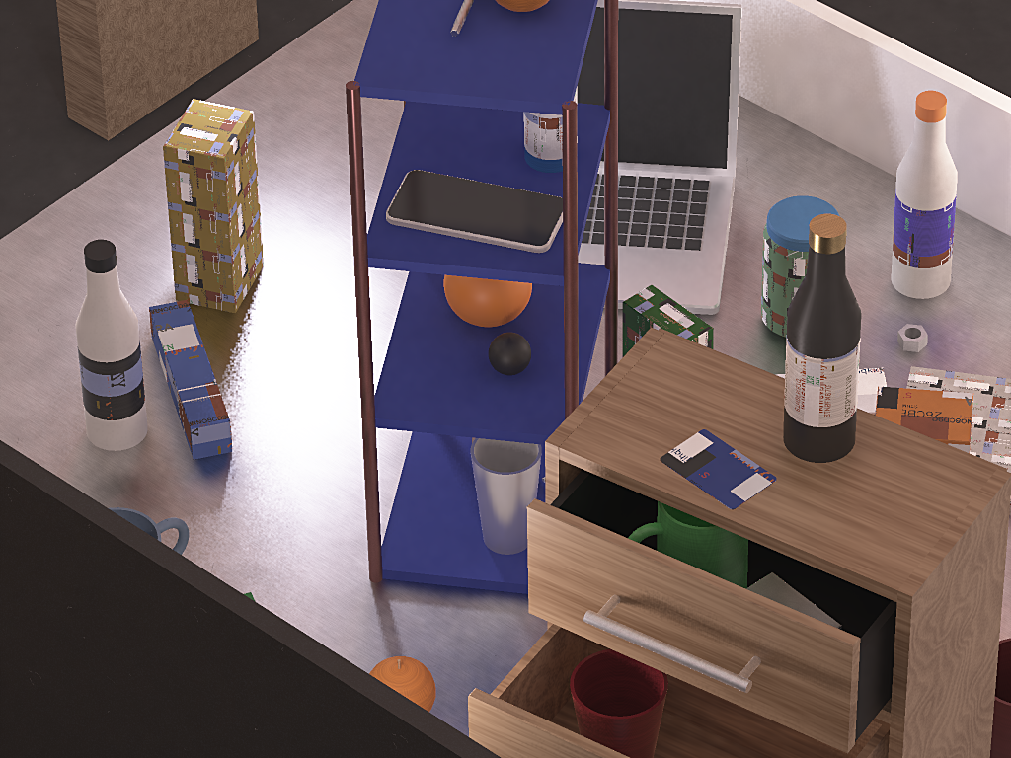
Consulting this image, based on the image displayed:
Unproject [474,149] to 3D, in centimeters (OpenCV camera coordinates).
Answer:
(-2.8, -20.9, 419.4)

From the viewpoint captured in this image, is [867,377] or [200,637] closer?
[200,637]

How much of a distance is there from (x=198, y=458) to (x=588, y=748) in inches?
31.73

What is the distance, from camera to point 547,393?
13.892ft

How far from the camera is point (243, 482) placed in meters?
4.451

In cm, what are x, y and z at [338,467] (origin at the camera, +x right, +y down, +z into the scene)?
(-16.2, 8.6, 446.5)

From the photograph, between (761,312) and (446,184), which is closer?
(446,184)

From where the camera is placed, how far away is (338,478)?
4453 millimetres

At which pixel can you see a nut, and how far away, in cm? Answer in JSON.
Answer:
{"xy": [912, 342], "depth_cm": 457.0}

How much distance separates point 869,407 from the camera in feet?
14.450

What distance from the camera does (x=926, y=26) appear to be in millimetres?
5970

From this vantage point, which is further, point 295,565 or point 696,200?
point 696,200

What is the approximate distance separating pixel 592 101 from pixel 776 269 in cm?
32.4

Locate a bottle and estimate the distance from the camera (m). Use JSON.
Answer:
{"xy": [822, 351], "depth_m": 3.735}

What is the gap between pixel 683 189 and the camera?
475.2 cm

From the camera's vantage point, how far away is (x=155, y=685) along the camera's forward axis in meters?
3.878

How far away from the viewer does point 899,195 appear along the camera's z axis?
4.570 metres

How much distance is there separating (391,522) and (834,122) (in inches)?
28.97

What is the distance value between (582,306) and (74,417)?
544 millimetres
